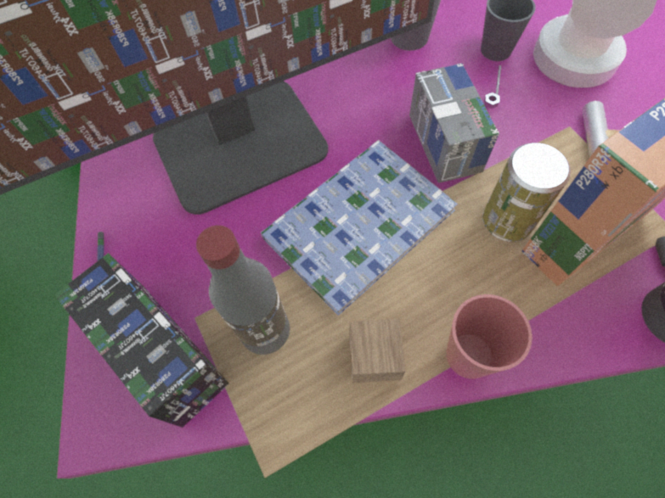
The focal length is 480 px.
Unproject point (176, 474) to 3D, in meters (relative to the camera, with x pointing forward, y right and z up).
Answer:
(1.071, -0.349, -0.504)

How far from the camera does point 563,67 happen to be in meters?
0.699

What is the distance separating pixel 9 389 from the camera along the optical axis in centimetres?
116.8

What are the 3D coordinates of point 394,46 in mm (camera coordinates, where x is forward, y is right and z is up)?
(773, 100, 328)

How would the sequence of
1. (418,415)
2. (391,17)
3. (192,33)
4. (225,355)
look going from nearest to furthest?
1. (192,33)
2. (225,355)
3. (391,17)
4. (418,415)

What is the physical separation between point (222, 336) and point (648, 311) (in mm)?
498

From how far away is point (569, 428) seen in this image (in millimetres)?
1083

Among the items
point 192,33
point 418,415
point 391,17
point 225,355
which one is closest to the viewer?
point 192,33

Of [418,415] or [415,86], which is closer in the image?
[415,86]

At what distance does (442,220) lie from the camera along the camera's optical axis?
0.628m

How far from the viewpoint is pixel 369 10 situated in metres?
0.600

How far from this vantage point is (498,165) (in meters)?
0.664

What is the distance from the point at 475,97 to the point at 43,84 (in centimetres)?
49.0

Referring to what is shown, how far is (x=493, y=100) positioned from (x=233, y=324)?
515 mm

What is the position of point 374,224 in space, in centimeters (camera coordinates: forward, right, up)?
(61.1, 5.3, 3.1)

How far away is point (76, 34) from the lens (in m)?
0.457

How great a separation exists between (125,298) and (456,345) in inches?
13.18

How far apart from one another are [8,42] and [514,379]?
1.991ft

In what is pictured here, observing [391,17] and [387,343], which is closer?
[387,343]

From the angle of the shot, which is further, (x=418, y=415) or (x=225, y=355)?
(x=418, y=415)

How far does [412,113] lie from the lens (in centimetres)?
69.1

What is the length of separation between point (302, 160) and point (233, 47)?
175 mm

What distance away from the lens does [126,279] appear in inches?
19.68
